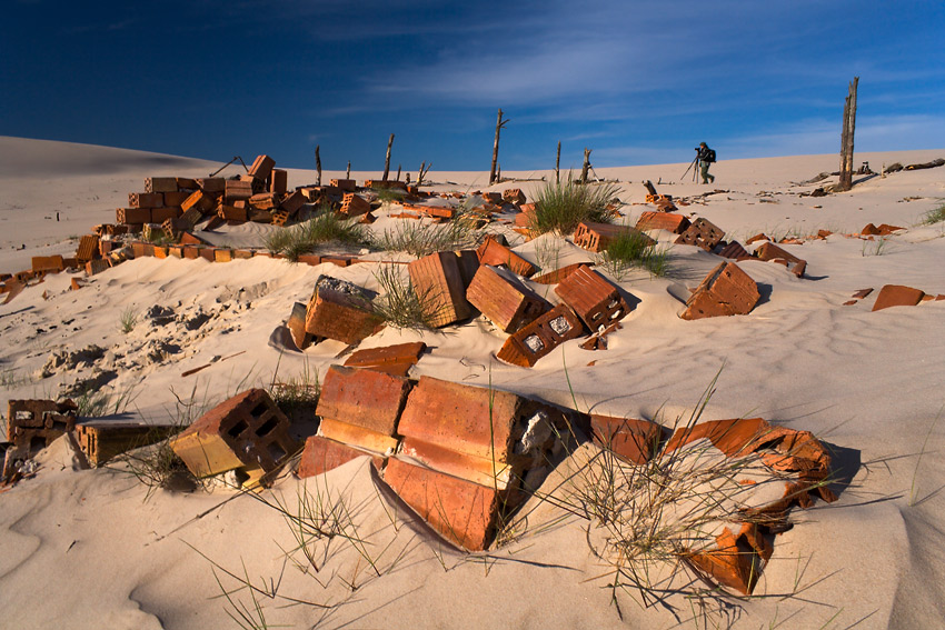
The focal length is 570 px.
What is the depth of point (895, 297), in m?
3.65
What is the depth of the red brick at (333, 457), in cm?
234.8
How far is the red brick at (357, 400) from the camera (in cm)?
238.5
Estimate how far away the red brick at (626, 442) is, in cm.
207.0
